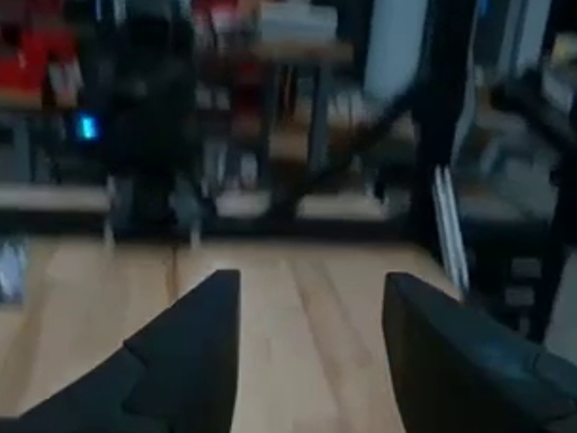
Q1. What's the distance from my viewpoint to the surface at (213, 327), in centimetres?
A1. Estimated at 8.1 centimetres.

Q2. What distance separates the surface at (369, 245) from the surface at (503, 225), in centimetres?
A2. Around 20.3 centimetres.

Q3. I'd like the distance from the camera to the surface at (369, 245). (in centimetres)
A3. It's about 82.8 centimetres away.

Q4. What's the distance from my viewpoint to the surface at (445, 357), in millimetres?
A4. The camera is 81 millimetres from the surface at (445, 357).

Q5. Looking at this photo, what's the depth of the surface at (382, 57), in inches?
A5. Its depth is about 167.4 inches.

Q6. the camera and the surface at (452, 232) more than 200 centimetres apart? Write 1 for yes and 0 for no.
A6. 0

